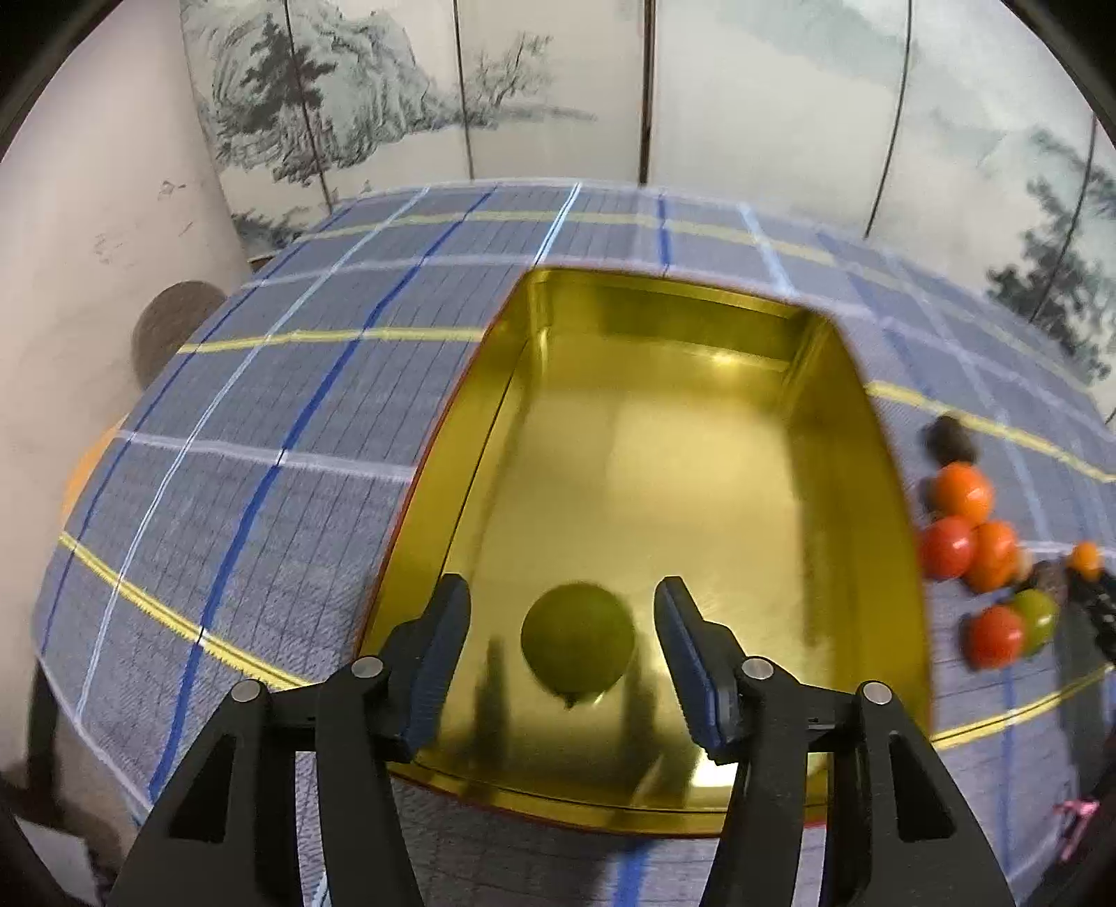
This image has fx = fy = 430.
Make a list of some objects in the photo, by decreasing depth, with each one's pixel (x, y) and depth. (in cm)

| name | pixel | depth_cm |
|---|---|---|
| gold metal tray | [608, 436] | 20.6 |
| green round fruit | [578, 639] | 11.9 |

